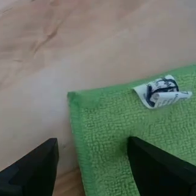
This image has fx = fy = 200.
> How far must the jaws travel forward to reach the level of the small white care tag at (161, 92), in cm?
0.7 cm forward.
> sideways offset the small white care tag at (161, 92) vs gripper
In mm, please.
Maybe 38 mm right.
